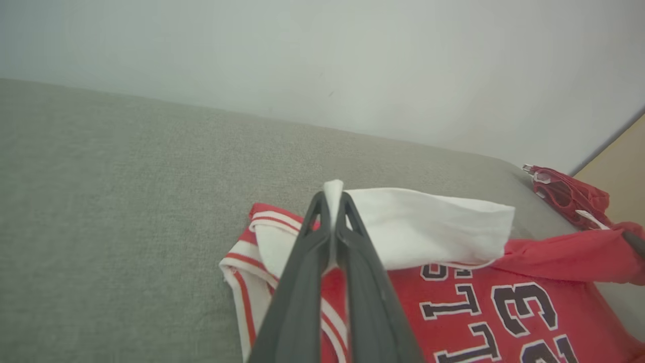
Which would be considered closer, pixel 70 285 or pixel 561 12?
pixel 70 285

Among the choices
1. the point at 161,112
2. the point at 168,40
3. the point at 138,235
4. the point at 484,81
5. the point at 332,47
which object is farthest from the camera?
the point at 484,81

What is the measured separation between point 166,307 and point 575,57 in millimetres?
1038

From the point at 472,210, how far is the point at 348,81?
0.45 metres

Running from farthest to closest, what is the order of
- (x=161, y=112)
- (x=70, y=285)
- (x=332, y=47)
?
1. (x=332, y=47)
2. (x=161, y=112)
3. (x=70, y=285)

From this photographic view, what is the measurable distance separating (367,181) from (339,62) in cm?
31.7

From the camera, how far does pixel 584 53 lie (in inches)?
24.85

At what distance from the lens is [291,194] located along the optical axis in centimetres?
22.1

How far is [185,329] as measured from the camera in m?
0.12

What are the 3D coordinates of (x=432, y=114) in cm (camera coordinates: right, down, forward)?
(28.8, -20.1, 62.9)

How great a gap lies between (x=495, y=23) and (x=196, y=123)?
641mm

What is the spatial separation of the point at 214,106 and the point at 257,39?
14.7 centimetres

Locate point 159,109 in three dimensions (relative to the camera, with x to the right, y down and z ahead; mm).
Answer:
(-182, -92, 265)

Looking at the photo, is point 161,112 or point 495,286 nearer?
point 495,286

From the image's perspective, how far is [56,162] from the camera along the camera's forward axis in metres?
0.17

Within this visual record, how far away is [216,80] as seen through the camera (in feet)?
1.43

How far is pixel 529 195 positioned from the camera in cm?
43.9

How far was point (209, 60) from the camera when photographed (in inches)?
16.22

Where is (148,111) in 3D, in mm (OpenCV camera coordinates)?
(-186, -86, 254)

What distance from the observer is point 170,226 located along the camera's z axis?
0.16 m

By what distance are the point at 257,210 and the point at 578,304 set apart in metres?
0.34

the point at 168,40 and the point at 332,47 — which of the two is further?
the point at 332,47

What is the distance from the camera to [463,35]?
1.661 ft
